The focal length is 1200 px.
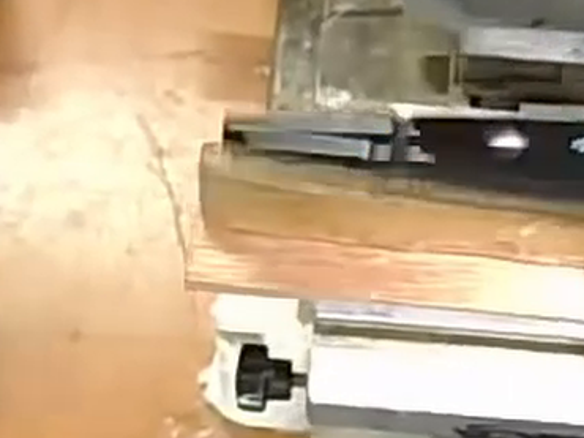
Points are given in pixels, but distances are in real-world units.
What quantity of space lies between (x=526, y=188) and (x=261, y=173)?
8.5cm

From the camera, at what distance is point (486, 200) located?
378 millimetres

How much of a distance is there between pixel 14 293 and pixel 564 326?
1.144 feet

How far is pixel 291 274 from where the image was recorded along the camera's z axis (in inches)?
15.79

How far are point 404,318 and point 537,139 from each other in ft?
0.244

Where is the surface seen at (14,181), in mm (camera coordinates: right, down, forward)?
(-157, -21, 688)

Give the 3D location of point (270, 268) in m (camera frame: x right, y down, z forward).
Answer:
(-0.007, 0.016, 0.402)

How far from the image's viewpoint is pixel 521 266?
1.279 ft

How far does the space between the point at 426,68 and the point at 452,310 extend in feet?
0.624

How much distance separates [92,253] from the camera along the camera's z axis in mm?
657

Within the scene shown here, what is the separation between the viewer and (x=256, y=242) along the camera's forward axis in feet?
1.322

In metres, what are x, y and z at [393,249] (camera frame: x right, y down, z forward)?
(0.034, 0.010, 0.397)

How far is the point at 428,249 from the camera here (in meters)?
0.394

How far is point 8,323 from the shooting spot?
63.5 centimetres

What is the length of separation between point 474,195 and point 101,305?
0.309 m

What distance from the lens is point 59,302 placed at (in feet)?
2.108

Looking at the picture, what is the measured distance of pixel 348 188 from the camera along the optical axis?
38.6 cm
